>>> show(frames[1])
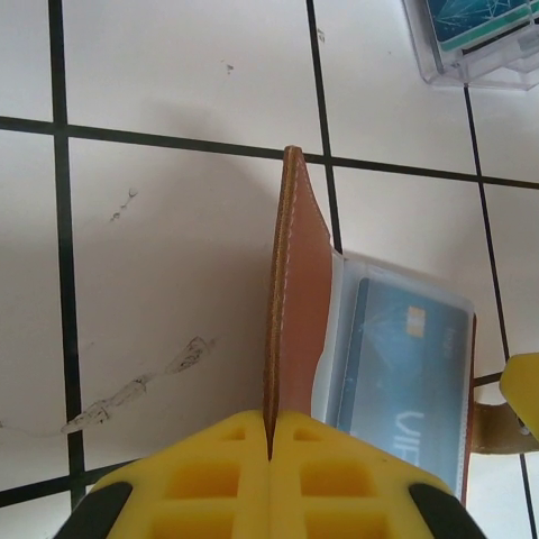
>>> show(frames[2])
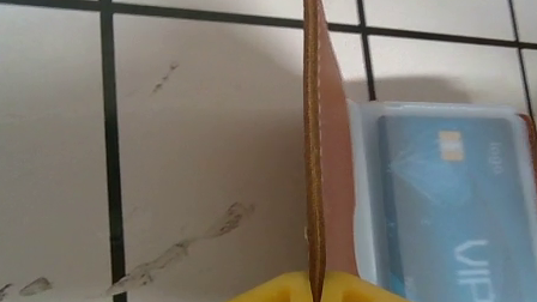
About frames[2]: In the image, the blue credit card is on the right.
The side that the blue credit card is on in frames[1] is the right.
